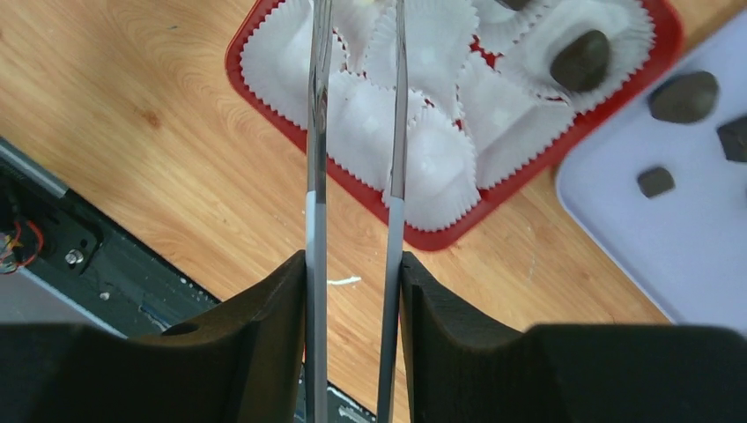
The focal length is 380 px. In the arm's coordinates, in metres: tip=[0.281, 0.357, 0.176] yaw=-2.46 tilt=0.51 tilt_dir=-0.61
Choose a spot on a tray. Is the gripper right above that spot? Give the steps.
Tray: pixel (429, 241)
Spot straight below the gripper: (389, 170)
Error right in the image ≈ 0.031 m
Error up in the image ≈ -0.044 m
Image right, in the arm's axes = (cos(yaw), sin(yaw)) = (cos(-2.46), sin(-2.46)) = (-0.777, -0.630)
Image up, in the arm's axes = (-sin(yaw), cos(yaw)) = (0.630, -0.777)
Move = error right * image right + error up * image up = 0.031 * (-0.777, -0.630) + (-0.044) * (0.630, -0.777) = (-0.052, 0.015) m
Goal = tip + move = (0.281, 0.357) + (-0.052, 0.015) = (0.229, 0.372) m
Length of the move = sqrt((-0.052)^2 + 0.015^2) = 0.054 m
Lined up (within 0.02 m)? 0.054 >= 0.02, so no
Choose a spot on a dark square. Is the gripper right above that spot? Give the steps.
Dark square: pixel (654, 180)
Spot straight below the gripper: (389, 170)
Error right in the image ≈ 0.181 m
Error up in the image ≈ -0.002 m
Image right, in the arm's axes = (cos(yaw), sin(yaw)) = (cos(-2.46), sin(-2.46)) = (-0.777, -0.630)
Image up, in the arm's axes = (-sin(yaw), cos(yaw)) = (0.630, -0.777)
Move = error right * image right + error up * image up = 0.181 * (-0.777, -0.630) + (-0.002) * (0.630, -0.777) = (-0.142, -0.112) m
Goal = tip + move = (0.281, 0.357) + (-0.142, -0.112) = (0.139, 0.245) m
Length of the move = sqrt((-0.142)^2 + (-0.112)^2) = 0.181 m
Lined up (within 0.02 m)? 0.181 >= 0.02, so no
